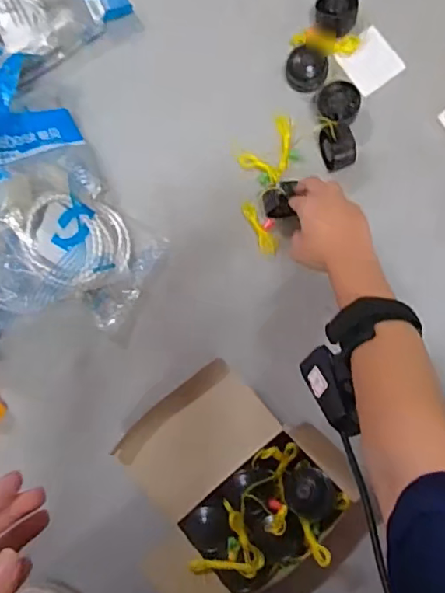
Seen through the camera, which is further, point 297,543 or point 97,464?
point 97,464

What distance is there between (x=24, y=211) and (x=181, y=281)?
0.192 meters

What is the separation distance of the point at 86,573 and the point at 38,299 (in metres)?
0.311

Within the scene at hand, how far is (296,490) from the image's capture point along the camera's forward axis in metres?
0.527

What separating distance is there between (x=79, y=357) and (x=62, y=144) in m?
0.256

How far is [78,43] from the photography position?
0.707 metres

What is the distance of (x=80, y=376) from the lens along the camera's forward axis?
64.4 centimetres

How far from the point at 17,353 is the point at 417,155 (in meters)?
0.547

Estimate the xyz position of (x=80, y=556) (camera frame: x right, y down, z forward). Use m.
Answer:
(-0.159, 0.292, 0.588)

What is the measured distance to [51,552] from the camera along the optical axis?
0.585m

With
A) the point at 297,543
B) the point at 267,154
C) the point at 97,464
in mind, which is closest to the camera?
the point at 297,543

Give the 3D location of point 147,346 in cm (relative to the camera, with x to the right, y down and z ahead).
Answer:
(-8.9, 6.0, 63.2)

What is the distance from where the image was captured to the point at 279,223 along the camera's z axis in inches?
25.24

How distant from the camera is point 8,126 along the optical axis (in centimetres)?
61.0

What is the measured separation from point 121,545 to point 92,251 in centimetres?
34.0

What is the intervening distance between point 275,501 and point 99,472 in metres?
0.208

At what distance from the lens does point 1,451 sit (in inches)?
25.41

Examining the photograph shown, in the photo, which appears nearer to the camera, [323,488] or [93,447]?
[323,488]

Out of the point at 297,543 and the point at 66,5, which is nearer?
the point at 297,543

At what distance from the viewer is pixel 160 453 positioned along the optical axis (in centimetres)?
61.3

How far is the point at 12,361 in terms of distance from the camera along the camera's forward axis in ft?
2.234

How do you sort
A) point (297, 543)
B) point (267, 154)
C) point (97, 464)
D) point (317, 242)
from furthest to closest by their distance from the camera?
1. point (267, 154)
2. point (97, 464)
3. point (297, 543)
4. point (317, 242)

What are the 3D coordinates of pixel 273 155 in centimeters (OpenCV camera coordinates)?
(6.4, -17.7, 67.3)
